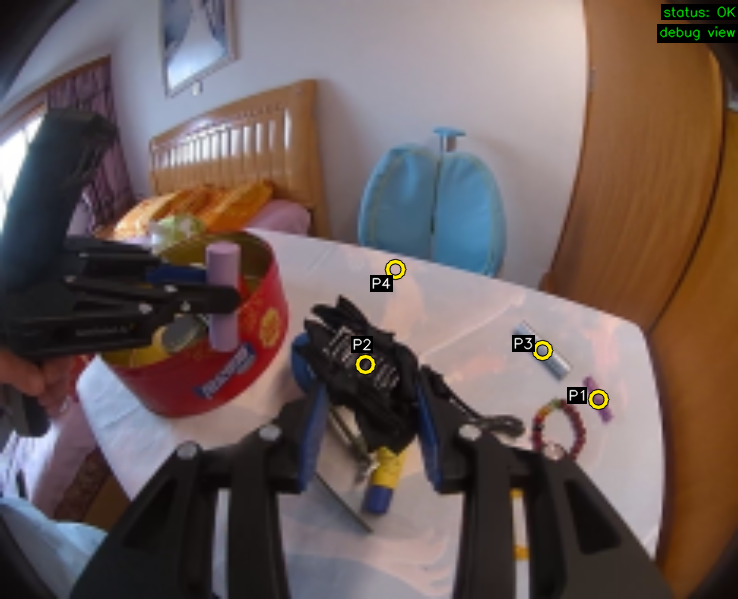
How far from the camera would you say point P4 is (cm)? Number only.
41.6
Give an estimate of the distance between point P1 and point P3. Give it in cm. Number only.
9.0
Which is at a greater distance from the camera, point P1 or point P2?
point P1
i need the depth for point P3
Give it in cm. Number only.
27.4
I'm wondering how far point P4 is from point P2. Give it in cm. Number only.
31.7
